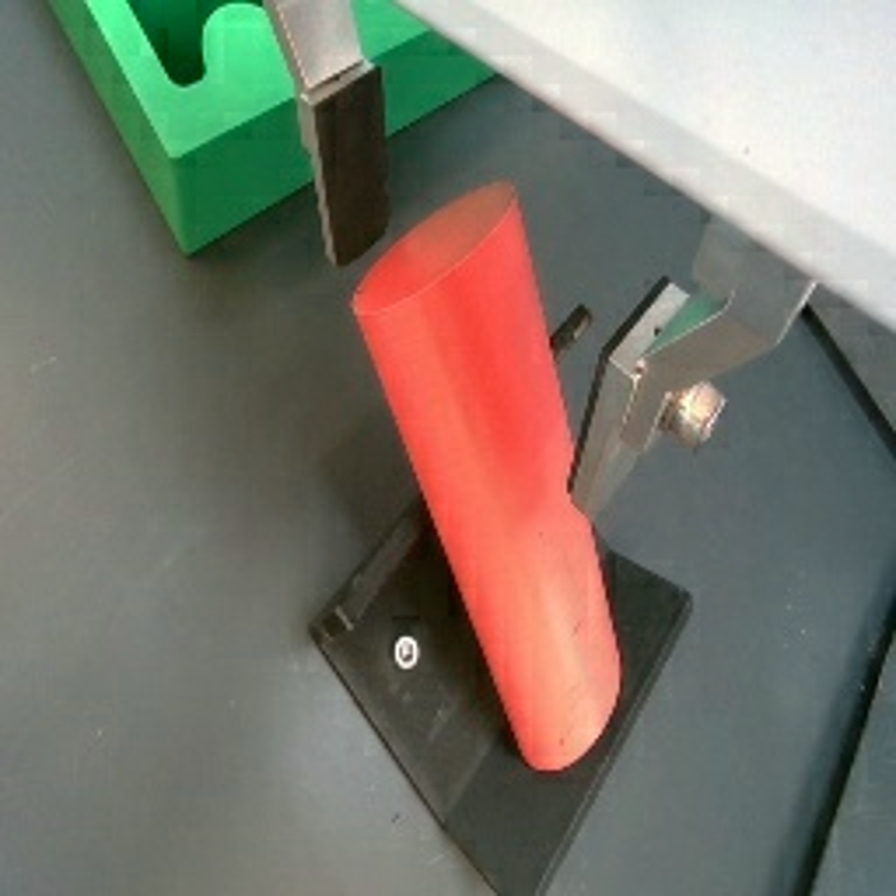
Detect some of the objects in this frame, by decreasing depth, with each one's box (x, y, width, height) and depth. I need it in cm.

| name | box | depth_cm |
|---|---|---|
| black plastic base plate | [312, 504, 378, 392] | 21.9 |
| green plastic block | [49, 0, 441, 252] | 19.4 |
| red oval cylinder | [354, 182, 266, 588] | 13.1 |

